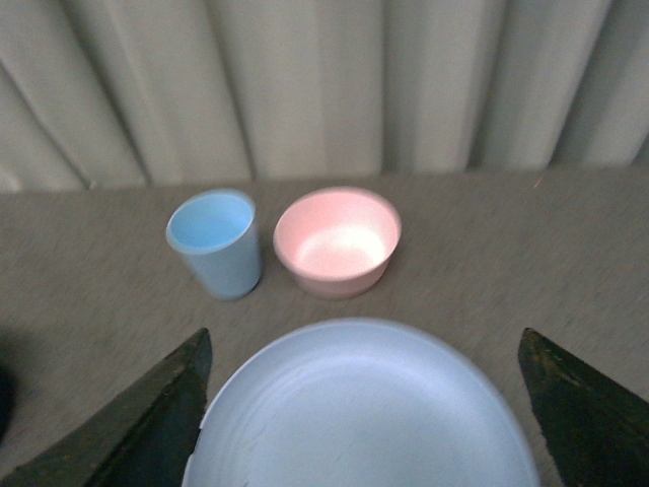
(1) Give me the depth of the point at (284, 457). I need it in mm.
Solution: 284 millimetres from the camera.
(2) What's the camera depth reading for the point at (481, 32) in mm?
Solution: Depth: 396 millimetres.
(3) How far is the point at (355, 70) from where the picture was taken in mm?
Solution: Close to 418 millimetres.
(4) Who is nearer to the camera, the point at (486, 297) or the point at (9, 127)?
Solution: The point at (486, 297) is nearer.
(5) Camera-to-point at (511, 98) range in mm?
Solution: 477 millimetres.
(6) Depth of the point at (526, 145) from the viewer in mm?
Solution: Depth: 498 millimetres.
